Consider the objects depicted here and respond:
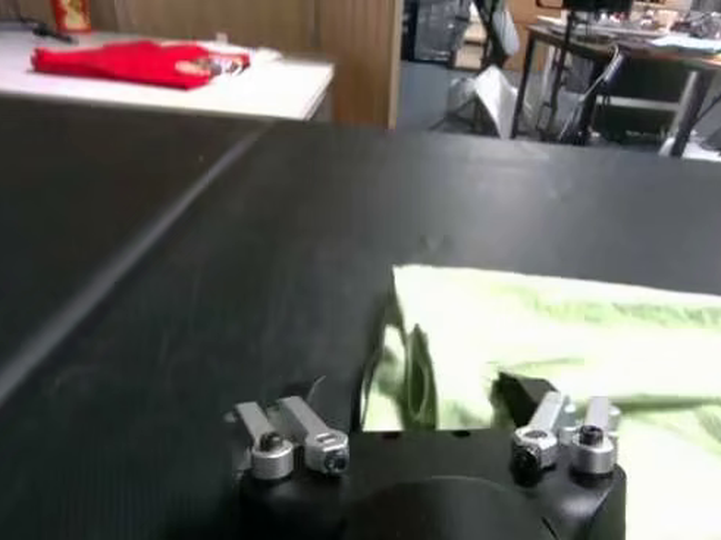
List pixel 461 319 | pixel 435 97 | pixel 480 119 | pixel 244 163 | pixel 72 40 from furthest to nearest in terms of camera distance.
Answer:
pixel 435 97
pixel 480 119
pixel 72 40
pixel 244 163
pixel 461 319

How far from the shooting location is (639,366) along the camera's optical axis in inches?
10.00

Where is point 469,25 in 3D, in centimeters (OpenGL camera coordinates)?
(119.7, 267.6, -519.4)

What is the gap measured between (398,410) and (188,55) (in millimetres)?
792

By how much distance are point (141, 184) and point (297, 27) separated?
1.070 metres

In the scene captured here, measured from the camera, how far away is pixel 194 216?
37.9cm

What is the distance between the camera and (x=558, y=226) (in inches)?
15.69

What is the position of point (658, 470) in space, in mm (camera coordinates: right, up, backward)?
(145, -97, -222)

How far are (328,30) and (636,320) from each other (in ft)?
3.928

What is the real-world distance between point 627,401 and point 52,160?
0.501m

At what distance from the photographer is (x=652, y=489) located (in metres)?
0.217

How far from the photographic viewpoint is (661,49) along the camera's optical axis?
1.718 metres

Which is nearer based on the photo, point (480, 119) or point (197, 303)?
point (197, 303)

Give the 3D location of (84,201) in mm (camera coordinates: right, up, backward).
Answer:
(-214, 53, -391)

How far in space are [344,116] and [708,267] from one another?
99.6 cm

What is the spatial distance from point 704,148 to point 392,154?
9.078ft

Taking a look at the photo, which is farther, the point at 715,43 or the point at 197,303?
the point at 715,43

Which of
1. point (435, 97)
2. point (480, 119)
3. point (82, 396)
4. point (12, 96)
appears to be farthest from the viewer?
point (435, 97)

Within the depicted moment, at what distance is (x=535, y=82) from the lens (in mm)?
3517

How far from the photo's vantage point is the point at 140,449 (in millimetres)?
198

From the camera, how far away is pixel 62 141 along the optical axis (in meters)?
0.505

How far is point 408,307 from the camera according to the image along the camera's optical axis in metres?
0.258

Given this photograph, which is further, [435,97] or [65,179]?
[435,97]
